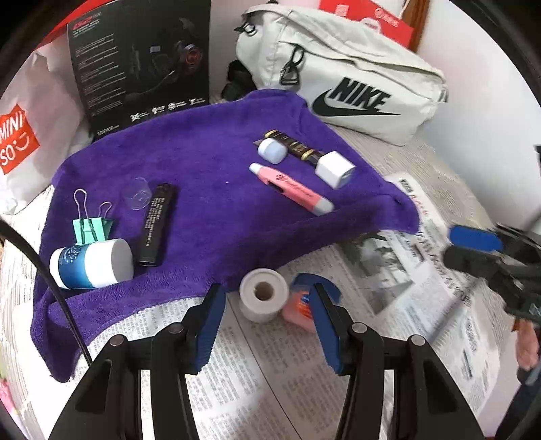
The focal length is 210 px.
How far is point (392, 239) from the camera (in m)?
0.18
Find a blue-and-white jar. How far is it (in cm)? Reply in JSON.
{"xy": [91, 264], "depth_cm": 10.3}
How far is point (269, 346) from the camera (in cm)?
12.8
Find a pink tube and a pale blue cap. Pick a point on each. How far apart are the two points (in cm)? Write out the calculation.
Pink tube: at (290, 191), depth ≈ 18.3 cm
Pale blue cap: at (272, 150), depth ≈ 20.2 cm
Offset across the image ≈ 5.0 cm
Depth offset = 20.2 − 18.3 = 1.9 cm
Distance = √(offset across the image² + depth offset²) = √(5.0² + 1.9²) = 5.3 cm
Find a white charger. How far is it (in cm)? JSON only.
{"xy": [334, 169], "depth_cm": 18.7}
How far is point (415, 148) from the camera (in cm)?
31.6
